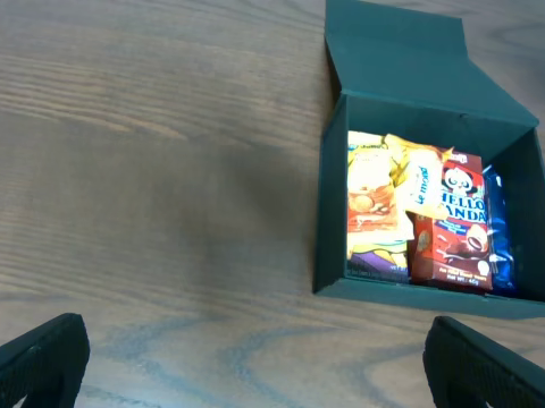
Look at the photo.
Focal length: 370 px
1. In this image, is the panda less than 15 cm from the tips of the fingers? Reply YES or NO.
NO
